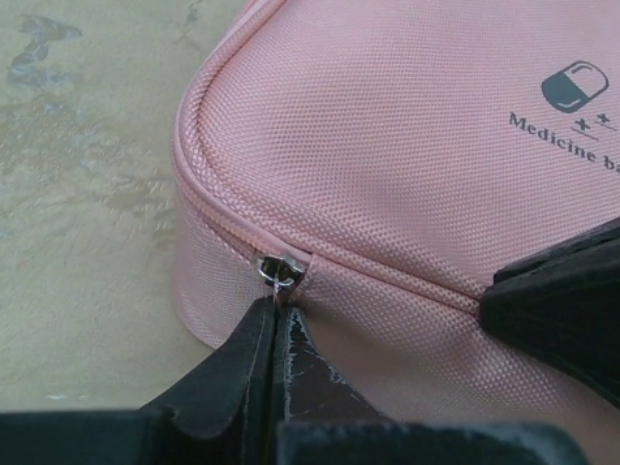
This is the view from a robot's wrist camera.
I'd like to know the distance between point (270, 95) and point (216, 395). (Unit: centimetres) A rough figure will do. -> 9 centimetres
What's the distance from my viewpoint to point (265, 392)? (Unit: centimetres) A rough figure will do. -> 9 centimetres
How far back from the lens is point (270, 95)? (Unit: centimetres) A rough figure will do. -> 14 centimetres
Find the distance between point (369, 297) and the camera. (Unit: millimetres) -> 131 millimetres
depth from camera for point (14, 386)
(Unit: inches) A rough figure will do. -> 7 inches
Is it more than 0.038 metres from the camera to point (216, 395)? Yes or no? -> yes
